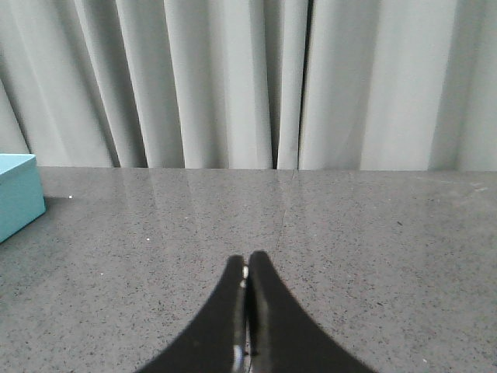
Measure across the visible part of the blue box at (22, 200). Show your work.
True size ~ 12.0 cm
Edge pixels: (22, 154), (22, 227)
Size in pixels = 227 - 154 = 73 px
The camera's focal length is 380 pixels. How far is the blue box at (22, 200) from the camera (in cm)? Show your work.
Depth = focal length * true size / size in pixels = 380 * 12.0 / 73 = 62.5 cm
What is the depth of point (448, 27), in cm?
59.3
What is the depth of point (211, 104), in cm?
75.9
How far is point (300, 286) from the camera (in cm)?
44.6
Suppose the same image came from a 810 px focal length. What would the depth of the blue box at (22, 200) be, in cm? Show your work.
Depth = focal length * true size / size in pixels = 810 * 12.0 / 73 = 133.2 cm
